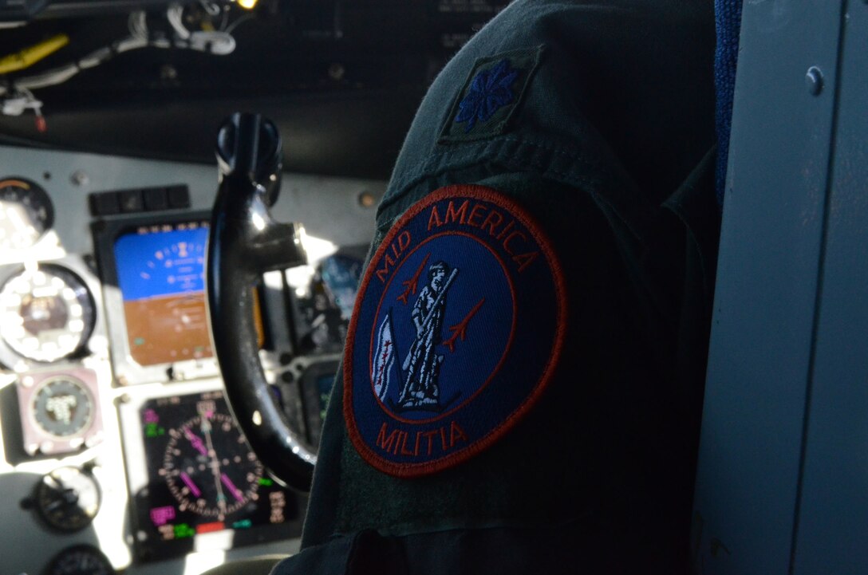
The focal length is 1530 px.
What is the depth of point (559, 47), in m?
0.546
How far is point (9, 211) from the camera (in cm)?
120.6
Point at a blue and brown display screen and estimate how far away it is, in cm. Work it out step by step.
Position in the image: (165, 291)
Edges: (159, 226), (167, 363)
Size in pixels = sqrt((167 - 159)**2 + (363 - 226)**2) = 137 px
True size ~ 11.0 cm
Depth = focal length * true size / size in pixels = 1530 * 11.0 / 137 = 122.8 cm
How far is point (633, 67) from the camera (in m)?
0.548
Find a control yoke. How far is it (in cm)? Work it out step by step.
Position in the image: (234, 285)
Edges: (237, 114), (276, 478)
Size in pixels = sqrt((276 - 237)**2 + (478 - 114)**2) = 366 px
True size ~ 19.7 cm
Depth = focal length * true size / size in pixels = 1530 * 19.7 / 366 = 82.4 cm
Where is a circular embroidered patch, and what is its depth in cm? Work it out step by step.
Position in the image: (451, 331)
Edges: (393, 474), (503, 196)
Size in pixels = sqrt((503 - 393)**2 + (474 - 196)**2) = 299 px
True size ~ 10.3 cm
Depth = focal length * true size / size in pixels = 1530 * 10.3 / 299 = 52.7 cm
